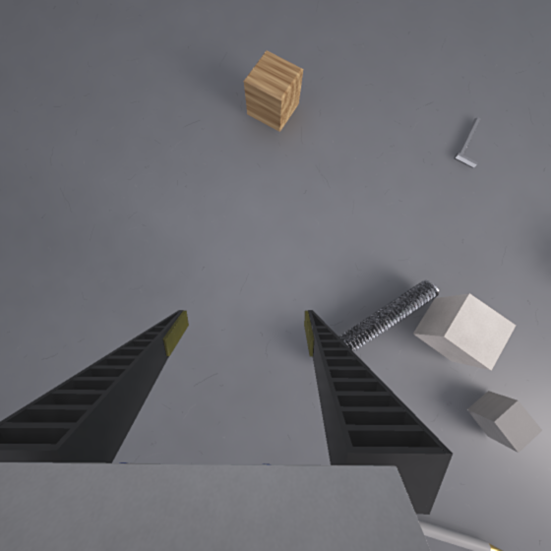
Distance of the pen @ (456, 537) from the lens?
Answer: 17.1cm.
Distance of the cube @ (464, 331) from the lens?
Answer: 16.7cm.
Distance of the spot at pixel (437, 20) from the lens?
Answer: 26.0cm.
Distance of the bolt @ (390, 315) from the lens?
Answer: 18.5cm.
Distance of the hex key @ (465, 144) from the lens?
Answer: 22.9cm.
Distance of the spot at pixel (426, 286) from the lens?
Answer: 19.1cm.
